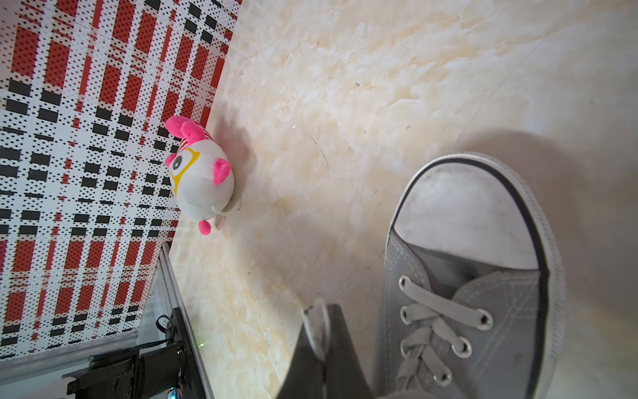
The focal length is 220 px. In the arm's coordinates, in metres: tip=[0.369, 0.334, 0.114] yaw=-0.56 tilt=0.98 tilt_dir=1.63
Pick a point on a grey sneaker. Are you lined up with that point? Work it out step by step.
Grey sneaker: at (470, 333)
Going straight down, the gripper lands at: (387, 305)
Offset right in the picture ~ 0.043 m
Offset up in the picture ~ -0.007 m
Picture right, in the arm's axes = (cos(yaw), sin(yaw)) = (cos(-0.56), sin(-0.56)) = (0.847, -0.531)
Picture up, in the arm's axes = (-sin(yaw), cos(yaw)) = (0.531, 0.847)
Move = offset right * picture right + offset up * picture up = 0.043 * (0.847, -0.531) + (-0.007) * (0.531, 0.847) = (0.033, -0.029) m
New position = tip + move = (0.369, 0.334) + (0.033, -0.029) = (0.402, 0.305) m
Length of the move = sqrt(0.033**2 + (-0.029)**2) = 0.044 m
Lined up (within 0.02 m)? 0.044 >= 0.02, so no
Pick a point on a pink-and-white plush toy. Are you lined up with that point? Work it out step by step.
Pink-and-white plush toy: at (202, 180)
Going straight down, the gripper lands at: (387, 305)
Offset right in the picture ~ -0.262 m
Offset up in the picture ~ 0.131 m
Picture right, in the arm's axes = (cos(yaw), sin(yaw)) = (cos(-0.56), sin(-0.56)) = (0.847, -0.531)
Picture up, in the arm's axes = (-sin(yaw), cos(yaw)) = (0.531, 0.847)
Move = offset right * picture right + offset up * picture up = -0.262 * (0.847, -0.531) + 0.131 * (0.531, 0.847) = (-0.152, 0.250) m
New position = tip + move = (0.369, 0.334) + (-0.152, 0.250) = (0.217, 0.584) m
Length of the move = sqrt((-0.152)**2 + 0.250**2) = 0.293 m
Lined up (within 0.02 m)? 0.293 >= 0.02, so no
